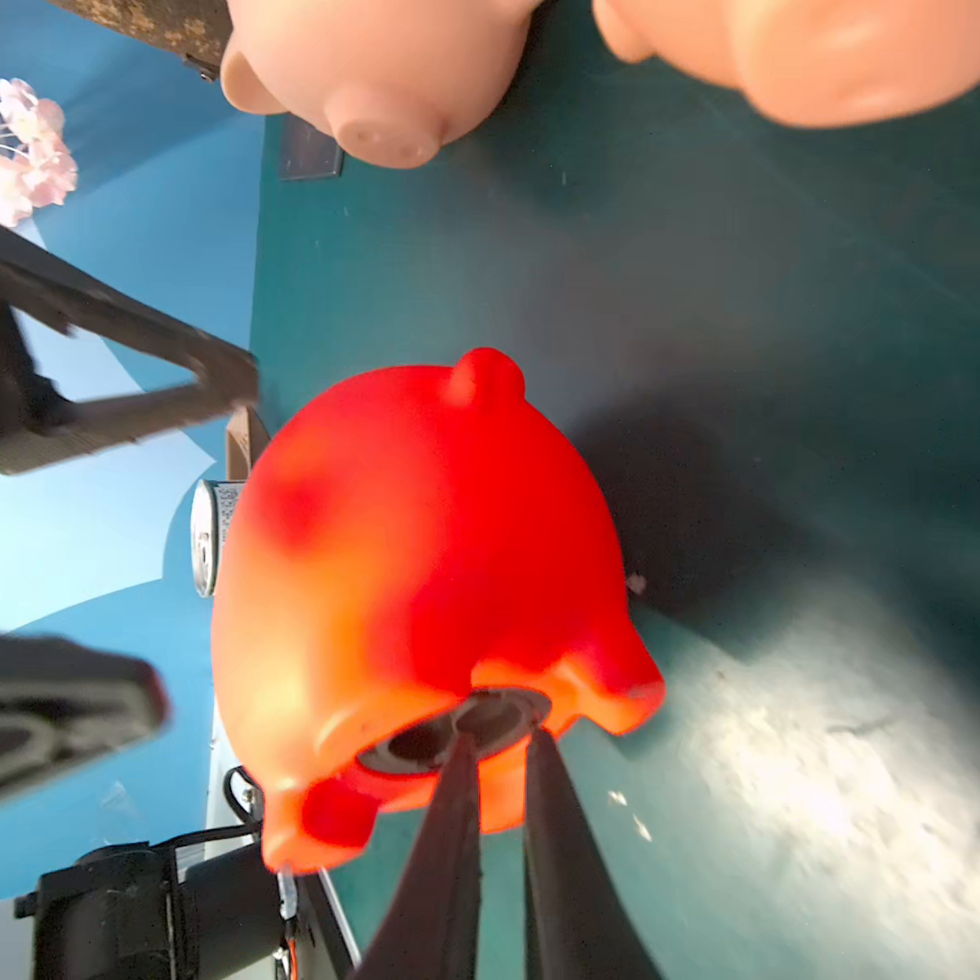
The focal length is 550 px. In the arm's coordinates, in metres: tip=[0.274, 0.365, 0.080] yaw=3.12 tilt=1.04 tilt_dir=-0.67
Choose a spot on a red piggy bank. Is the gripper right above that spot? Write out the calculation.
Red piggy bank: pixel (425, 610)
Going straight down, the gripper lands at: (630, 726)
Error right in the picture ≈ -0.005 m
Error up in the picture ≈ 0.026 m
Picture right, in the arm's axes = (cos(yaw), sin(yaw)) = (cos(3.12), sin(3.12)) = (-1.000, 0.022)
Picture up, in the arm's axes = (-sin(yaw), cos(yaw)) = (-0.022, -1.000)
Move = error right × picture right + error up × picture up = -0.005 × (-1.000, 0.022) + 0.026 × (-0.022, -1.000) = (0.004, -0.026) m
Goal = tip + move = (0.274, 0.365) + (0.004, -0.026) = (0.278, 0.339) m
Distance to move = √(0.004² + (-0.026)²) = 0.026 m
Lined up (within 0.02 m)? 0.026 ≥ 0.02, so no
